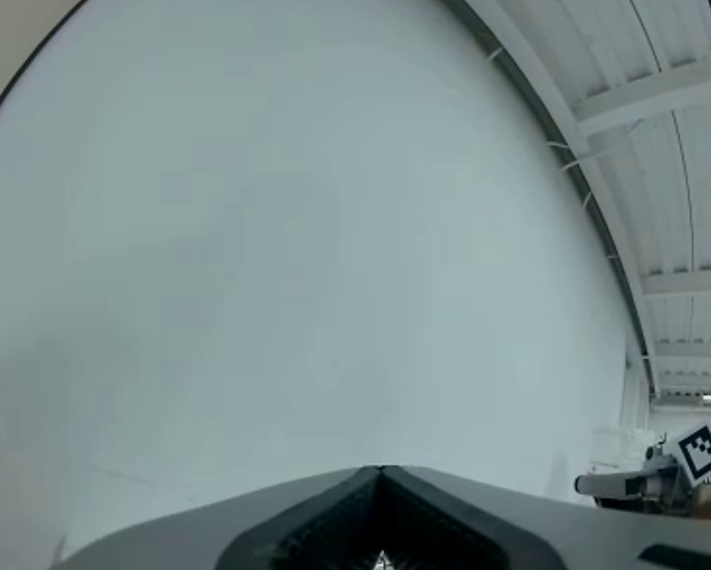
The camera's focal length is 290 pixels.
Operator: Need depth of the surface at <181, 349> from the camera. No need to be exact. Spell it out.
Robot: fifteen inches
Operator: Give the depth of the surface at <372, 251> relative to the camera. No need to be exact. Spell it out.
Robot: twenty-four inches
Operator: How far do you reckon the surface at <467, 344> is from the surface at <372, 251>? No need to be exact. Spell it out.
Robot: fifteen inches
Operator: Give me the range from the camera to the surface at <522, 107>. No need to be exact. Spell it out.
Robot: fifty-two inches
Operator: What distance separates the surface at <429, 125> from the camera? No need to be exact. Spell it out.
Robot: thirty-two inches
